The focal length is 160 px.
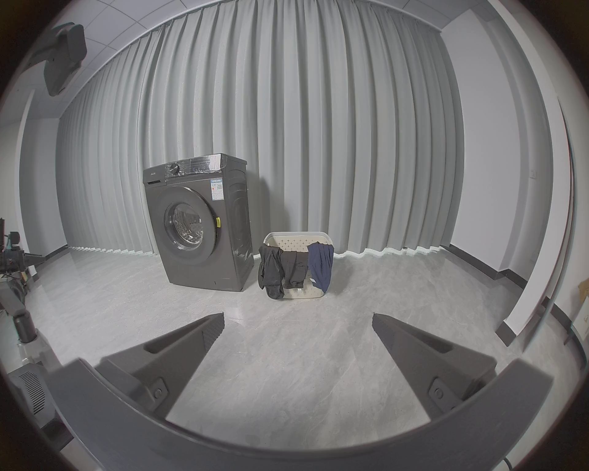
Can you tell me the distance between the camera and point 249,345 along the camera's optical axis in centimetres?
63.7

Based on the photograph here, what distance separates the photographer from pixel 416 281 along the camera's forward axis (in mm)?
1023

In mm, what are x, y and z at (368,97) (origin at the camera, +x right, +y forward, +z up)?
(624, 1003, 1165)

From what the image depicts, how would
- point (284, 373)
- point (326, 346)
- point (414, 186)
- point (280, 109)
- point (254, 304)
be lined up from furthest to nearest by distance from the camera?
point (414, 186) → point (280, 109) → point (254, 304) → point (326, 346) → point (284, 373)

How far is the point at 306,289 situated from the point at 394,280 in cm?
71.5

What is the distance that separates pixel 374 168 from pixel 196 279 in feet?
5.41

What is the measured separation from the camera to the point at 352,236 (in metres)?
1.46

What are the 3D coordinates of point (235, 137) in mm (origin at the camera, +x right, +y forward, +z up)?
(-502, 1177, 830)

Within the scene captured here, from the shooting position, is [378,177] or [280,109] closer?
[280,109]

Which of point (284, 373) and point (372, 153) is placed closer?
point (284, 373)

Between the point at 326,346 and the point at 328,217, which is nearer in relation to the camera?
the point at 326,346

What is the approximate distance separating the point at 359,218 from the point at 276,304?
1.01m

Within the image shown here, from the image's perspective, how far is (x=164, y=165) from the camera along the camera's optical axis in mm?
720

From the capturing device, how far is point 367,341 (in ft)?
2.09

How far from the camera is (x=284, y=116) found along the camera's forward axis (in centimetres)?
114.6

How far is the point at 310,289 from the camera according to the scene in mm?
906

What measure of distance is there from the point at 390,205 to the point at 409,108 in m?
0.95

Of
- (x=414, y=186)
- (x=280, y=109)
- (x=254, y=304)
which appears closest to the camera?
(x=254, y=304)

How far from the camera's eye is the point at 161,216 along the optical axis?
0.80 m

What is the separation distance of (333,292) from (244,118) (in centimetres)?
146.0

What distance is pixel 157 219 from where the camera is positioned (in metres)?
0.80

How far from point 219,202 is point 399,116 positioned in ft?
5.42

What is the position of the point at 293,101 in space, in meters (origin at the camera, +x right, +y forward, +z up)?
(-0.009, 1.054, 1.077)
